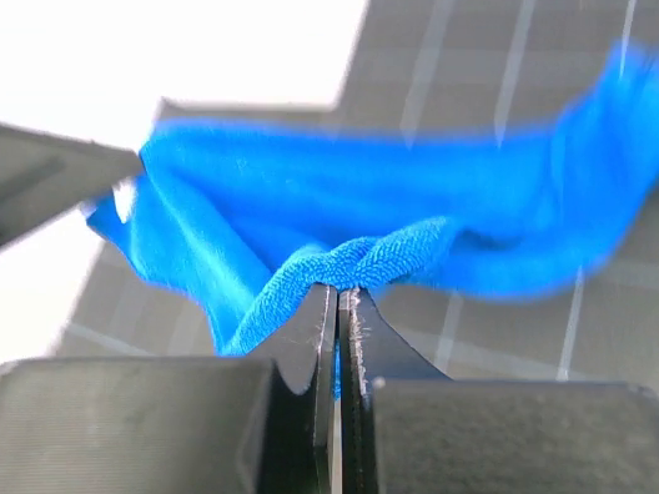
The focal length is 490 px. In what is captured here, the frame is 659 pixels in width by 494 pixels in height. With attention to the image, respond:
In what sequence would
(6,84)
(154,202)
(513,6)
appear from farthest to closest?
(6,84) > (513,6) > (154,202)

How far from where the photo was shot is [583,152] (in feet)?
1.428

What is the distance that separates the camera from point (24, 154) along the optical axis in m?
0.214

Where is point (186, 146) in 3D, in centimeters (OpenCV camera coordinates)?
(-7.0, -4.9, 24.1)

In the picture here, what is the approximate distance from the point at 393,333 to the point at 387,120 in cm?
50.2

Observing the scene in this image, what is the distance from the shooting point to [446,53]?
0.565 meters

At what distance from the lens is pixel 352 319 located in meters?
0.108

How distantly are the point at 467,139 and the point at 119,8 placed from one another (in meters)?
0.586

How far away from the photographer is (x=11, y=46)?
64.1 centimetres

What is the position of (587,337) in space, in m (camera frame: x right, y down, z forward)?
(0.229, 0.080, 0.425)

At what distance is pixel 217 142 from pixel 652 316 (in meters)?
0.388

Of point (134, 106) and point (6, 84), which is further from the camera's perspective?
point (134, 106)

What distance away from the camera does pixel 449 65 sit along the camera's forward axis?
1.831ft

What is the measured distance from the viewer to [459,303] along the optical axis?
1.567 feet

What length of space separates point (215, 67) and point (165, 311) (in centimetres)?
35.4

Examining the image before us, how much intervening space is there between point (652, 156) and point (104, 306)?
65.5 centimetres

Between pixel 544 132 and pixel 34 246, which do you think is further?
pixel 34 246

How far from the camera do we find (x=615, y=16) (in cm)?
49.6

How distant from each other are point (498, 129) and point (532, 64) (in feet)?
0.276

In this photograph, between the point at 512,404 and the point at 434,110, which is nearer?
the point at 512,404

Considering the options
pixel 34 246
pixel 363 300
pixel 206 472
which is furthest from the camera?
pixel 34 246

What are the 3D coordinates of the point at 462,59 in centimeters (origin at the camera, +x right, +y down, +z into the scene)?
(15.4, -21.8, 55.4)

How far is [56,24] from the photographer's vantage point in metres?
0.682
